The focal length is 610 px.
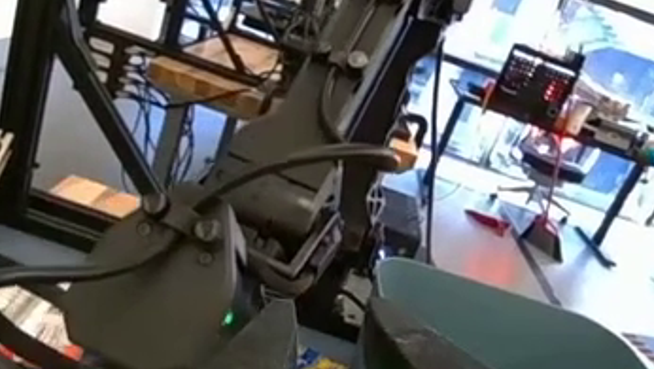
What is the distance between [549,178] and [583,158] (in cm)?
25.6

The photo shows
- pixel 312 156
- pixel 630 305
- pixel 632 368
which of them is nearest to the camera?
pixel 312 156

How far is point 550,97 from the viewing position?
12.476 feet

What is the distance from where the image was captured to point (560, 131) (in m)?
3.944

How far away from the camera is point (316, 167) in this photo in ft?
1.052

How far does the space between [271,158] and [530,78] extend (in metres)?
3.722

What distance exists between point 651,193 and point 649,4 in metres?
1.238

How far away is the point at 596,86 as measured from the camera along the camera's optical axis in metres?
4.083

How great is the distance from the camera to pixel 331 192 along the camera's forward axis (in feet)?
1.066

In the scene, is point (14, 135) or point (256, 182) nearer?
point (256, 182)

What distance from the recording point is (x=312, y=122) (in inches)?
13.51

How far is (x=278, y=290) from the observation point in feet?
0.942

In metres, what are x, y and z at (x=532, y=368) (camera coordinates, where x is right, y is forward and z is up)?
(0.225, 0.681, -0.202)

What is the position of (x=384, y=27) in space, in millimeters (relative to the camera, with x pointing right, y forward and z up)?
(33, 372, 91)

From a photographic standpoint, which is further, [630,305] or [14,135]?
[630,305]

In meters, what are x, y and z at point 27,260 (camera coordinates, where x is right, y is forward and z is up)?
(-0.307, 0.605, -0.077)

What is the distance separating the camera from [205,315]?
0.726 ft

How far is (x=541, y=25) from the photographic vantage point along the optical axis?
3973mm

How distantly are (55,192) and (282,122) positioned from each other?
1.769 feet

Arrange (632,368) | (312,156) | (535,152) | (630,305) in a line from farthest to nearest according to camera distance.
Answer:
(535,152) > (630,305) > (632,368) > (312,156)

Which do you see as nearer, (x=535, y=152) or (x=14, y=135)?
(x=14, y=135)

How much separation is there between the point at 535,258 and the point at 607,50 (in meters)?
1.377

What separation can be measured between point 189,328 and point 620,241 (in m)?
4.711
